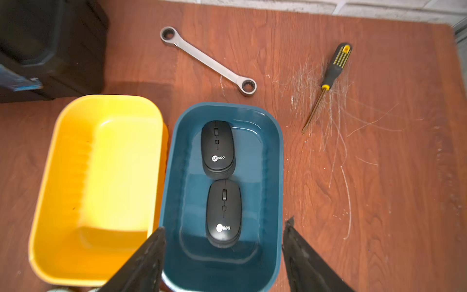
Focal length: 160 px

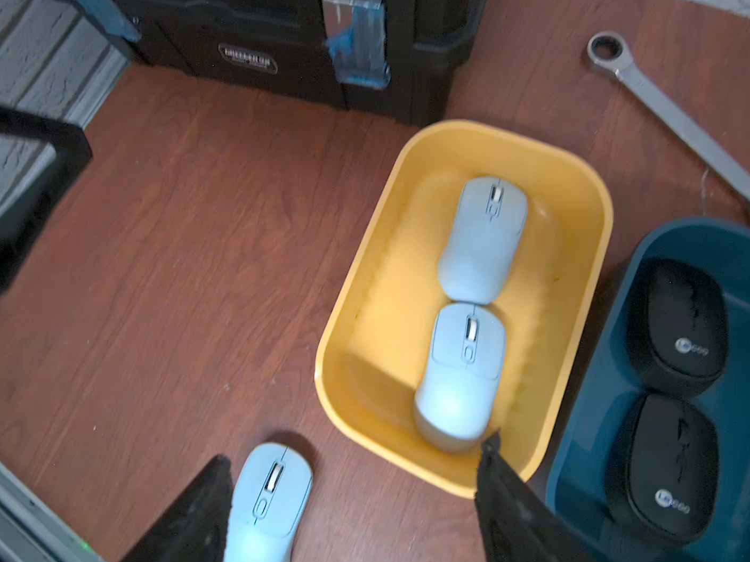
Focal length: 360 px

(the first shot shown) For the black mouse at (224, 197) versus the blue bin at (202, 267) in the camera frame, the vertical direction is up.
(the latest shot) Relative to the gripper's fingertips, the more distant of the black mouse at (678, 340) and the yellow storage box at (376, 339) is the black mouse.
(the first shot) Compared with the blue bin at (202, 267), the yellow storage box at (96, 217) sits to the left in the photo.
